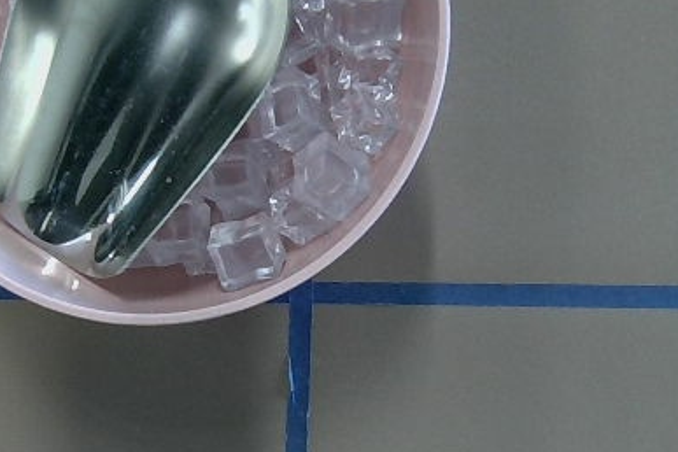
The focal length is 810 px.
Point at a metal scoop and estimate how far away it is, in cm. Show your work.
Position in the image: (137, 63)
Edges: (5, 37), (251, 108)
Span in pixels = sqrt((251 - 5)**2 + (108 - 37)**2) = 256 px
True span ~ 9.4 cm
Distance = focal length * true span / span in pixels = 810 * 9.4 / 256 = 29.7 cm
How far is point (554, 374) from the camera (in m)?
0.348
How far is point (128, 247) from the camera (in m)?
0.296
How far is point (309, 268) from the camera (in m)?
0.267
